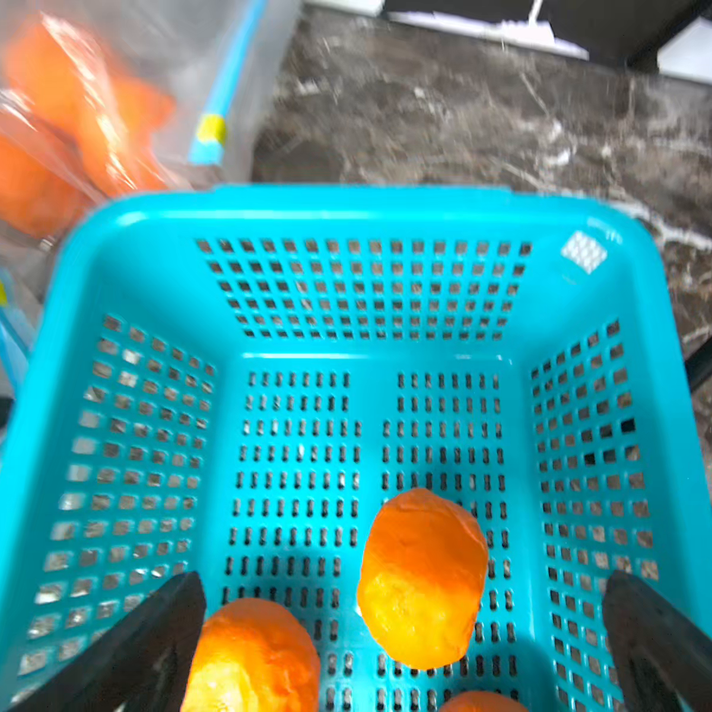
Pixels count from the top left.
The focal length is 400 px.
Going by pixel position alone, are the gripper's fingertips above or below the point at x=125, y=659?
Above

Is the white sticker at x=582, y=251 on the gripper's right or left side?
Right

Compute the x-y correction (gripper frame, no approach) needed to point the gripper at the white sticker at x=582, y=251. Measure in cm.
Right 8.4 cm; up 4.9 cm

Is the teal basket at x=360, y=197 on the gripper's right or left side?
Left

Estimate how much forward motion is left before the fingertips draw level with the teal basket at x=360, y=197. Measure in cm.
13.1 cm

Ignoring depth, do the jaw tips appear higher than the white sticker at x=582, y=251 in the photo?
No

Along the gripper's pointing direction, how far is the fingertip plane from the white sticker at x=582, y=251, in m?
0.128 m

